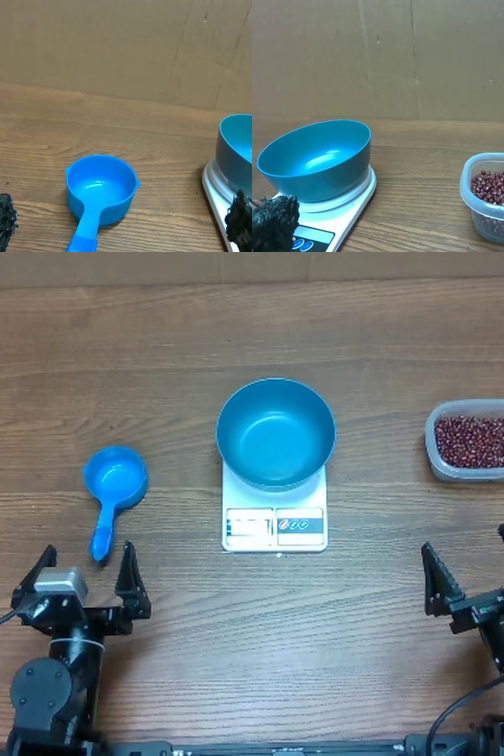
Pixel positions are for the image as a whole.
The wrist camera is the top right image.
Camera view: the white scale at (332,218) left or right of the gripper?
Left
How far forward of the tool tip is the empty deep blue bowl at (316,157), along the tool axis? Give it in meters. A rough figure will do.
0.28 meters
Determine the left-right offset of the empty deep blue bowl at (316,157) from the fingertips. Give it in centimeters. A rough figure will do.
17 centimeters to the left
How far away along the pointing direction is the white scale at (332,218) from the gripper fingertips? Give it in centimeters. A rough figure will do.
16 centimeters
